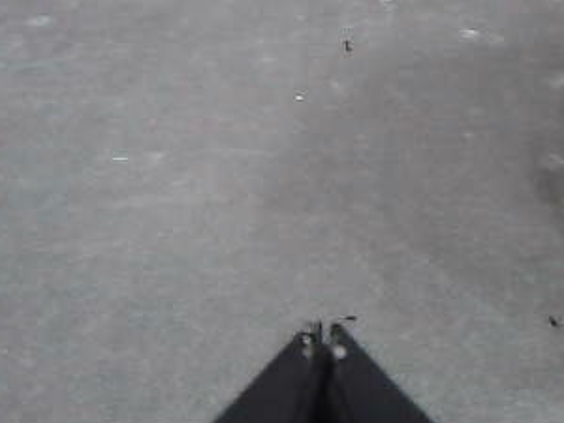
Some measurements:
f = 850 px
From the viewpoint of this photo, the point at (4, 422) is 29.3 centimetres away.
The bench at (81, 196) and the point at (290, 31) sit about 21.0 centimetres from each other.
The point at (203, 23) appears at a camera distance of 57.7 centimetres.
